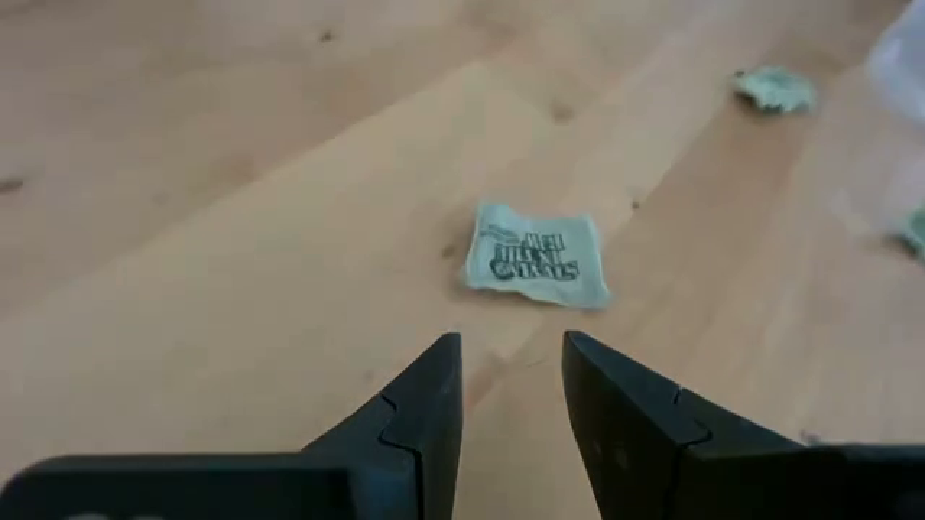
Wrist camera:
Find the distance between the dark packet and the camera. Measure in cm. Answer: I don't see the dark packet anywhere in the frame.
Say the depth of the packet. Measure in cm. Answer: The packet sits about 15.9 cm away.
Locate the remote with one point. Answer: I can't answer that: there isn't a remote in the photo.
